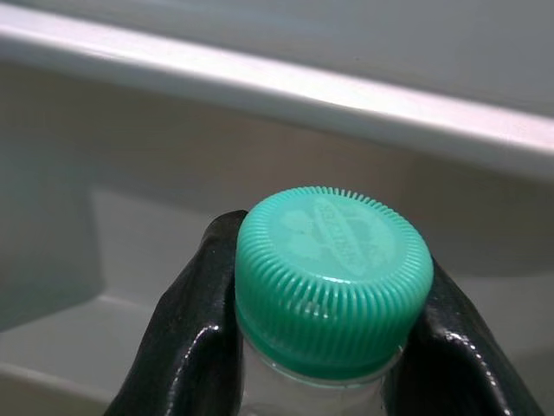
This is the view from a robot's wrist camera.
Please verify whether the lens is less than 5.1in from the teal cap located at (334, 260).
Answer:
yes
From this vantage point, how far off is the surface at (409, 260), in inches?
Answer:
2.4in
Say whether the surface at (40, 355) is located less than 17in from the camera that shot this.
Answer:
yes
